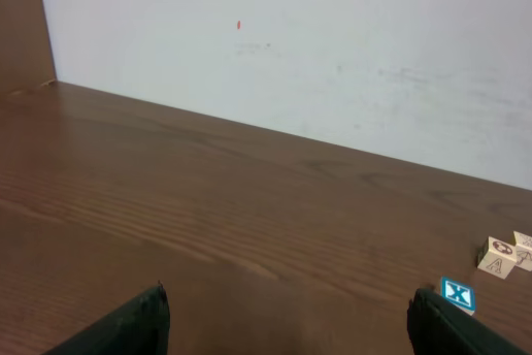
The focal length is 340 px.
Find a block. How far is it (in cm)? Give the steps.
Pixel: (497, 257)
Opposite edges: (491, 272), (503, 243)
Size in the image = √((503 − 491)² + (272 − 243)²) = 31 px
Real size ≈ 3.6 cm
Depth = focal length × real size ÷ size in the image = 340 × 3.6 ÷ 31 = 39.5 cm
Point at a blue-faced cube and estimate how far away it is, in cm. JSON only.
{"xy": [456, 292], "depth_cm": 30.2}
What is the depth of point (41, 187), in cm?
38.3
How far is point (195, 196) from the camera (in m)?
0.415
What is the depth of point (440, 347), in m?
0.080
